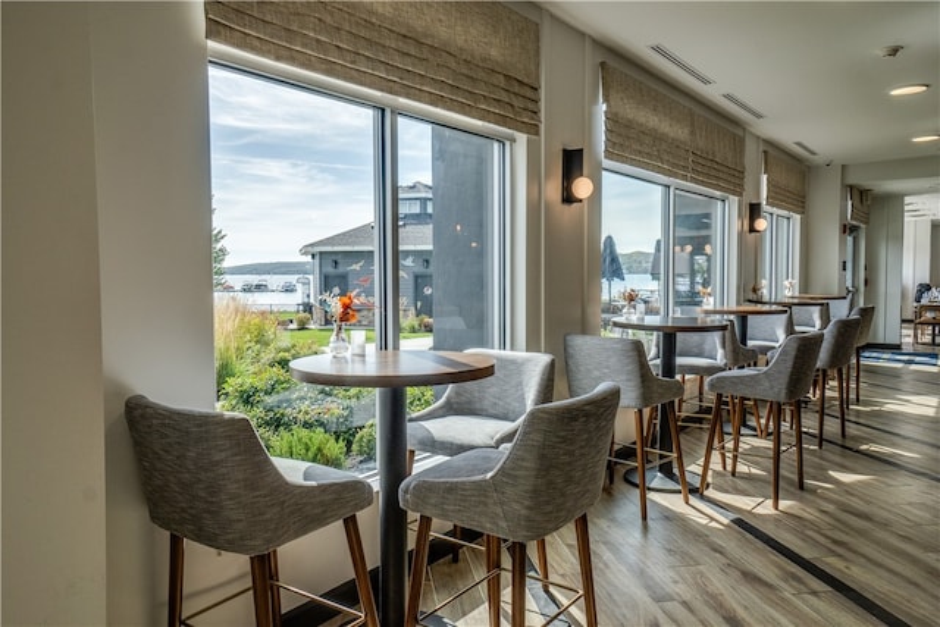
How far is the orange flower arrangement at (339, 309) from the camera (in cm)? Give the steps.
Edges: (321, 304), (355, 304)
True span ≈ 13.1 cm
Apparent span = 355 - 321 = 34 px
Focal length ≈ 640 px
Distance = focal length * true span / apparent span = 640 * 13.1 / 34 = 246.6 cm
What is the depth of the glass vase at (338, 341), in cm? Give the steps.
Edges: (338, 323), (338, 356)
True span ≈ 12.6 cm
Apparent span = 356 - 323 = 33 px
Distance = focal length * true span / apparent span = 640 * 12.6 / 33 = 244.4 cm
